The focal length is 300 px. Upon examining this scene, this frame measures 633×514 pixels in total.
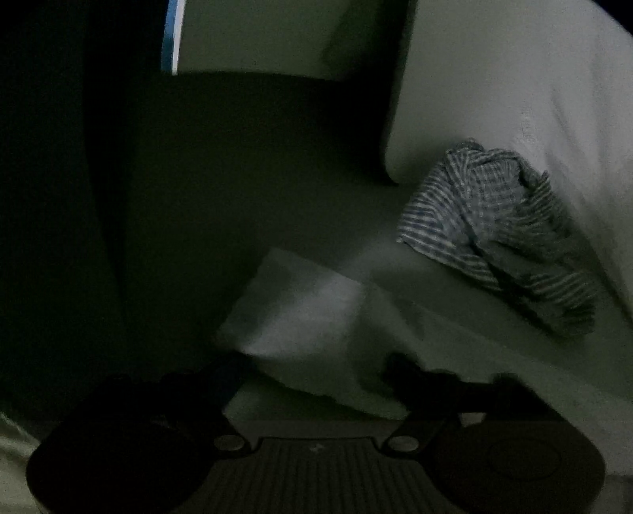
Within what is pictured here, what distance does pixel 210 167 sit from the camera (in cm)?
27.9

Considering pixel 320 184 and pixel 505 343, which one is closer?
pixel 505 343

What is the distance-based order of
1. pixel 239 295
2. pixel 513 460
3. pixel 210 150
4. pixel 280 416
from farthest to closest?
pixel 210 150 > pixel 239 295 > pixel 280 416 > pixel 513 460

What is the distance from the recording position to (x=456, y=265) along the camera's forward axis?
0.254 metres

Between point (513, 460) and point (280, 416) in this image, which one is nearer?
point (513, 460)

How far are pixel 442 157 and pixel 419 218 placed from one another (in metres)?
0.151

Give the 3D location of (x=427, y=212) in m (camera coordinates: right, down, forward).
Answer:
(0.109, -0.070, 0.268)

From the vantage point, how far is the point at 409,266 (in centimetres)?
25.1

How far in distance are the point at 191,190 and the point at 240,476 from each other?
260 millimetres

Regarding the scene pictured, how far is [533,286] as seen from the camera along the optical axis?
0.241 metres

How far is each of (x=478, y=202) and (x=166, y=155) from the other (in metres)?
0.356

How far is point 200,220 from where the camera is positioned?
23.0cm

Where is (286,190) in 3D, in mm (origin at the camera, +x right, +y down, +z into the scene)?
(-29, -93, 282)

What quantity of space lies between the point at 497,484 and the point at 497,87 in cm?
54.1

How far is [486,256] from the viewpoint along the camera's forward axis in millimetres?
268

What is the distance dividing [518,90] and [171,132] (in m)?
0.591

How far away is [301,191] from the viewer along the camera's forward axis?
0.286m

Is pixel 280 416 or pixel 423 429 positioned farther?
pixel 280 416

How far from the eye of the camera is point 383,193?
31.9cm

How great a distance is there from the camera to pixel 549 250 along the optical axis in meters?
0.325

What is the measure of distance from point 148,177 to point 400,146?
0.276 metres

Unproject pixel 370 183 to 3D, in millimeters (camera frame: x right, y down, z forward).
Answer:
(65, -118, 327)

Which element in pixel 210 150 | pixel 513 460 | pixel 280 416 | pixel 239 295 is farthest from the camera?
pixel 210 150
